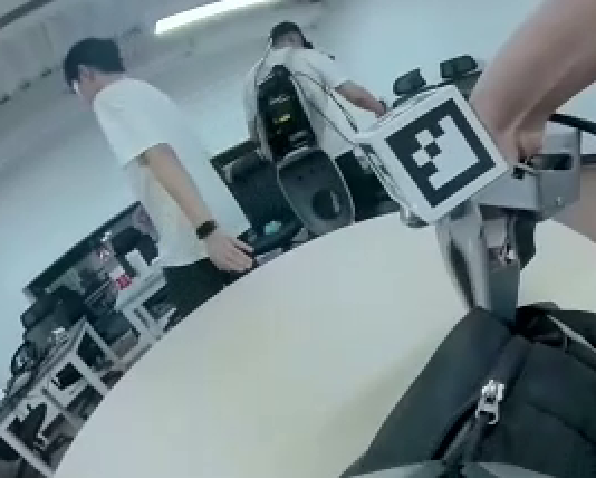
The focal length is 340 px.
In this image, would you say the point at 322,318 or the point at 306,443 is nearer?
the point at 306,443

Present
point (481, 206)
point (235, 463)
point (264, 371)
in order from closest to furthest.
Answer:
point (481, 206) → point (235, 463) → point (264, 371)

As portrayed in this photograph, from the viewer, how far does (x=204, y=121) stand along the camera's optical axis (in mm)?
4275

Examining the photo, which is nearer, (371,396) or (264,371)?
(371,396)

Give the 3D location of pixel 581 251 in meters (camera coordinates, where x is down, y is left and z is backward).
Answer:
(0.002, -0.296, -0.272)

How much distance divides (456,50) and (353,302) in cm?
324.5

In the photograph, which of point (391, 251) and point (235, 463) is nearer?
point (235, 463)

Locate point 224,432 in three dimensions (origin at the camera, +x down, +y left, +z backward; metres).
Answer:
(0.213, 0.099, -0.372)

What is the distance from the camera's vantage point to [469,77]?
2.660 m

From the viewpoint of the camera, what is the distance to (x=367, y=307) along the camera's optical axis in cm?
44.4

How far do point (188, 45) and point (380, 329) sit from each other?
415.7cm

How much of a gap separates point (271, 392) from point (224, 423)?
0.070m

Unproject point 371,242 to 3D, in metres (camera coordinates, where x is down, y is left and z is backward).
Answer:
(0.005, -0.142, -0.666)

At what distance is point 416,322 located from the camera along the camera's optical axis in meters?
0.349

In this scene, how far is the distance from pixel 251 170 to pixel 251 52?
1.755m

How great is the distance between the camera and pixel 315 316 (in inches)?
19.92

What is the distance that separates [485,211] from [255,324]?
0.472m

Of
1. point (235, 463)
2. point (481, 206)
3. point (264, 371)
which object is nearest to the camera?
point (481, 206)

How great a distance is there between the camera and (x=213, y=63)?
13.448 feet

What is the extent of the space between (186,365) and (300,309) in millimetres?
249

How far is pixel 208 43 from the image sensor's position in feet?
12.355

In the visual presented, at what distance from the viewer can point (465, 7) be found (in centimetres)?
248.3

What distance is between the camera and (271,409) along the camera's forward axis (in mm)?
358
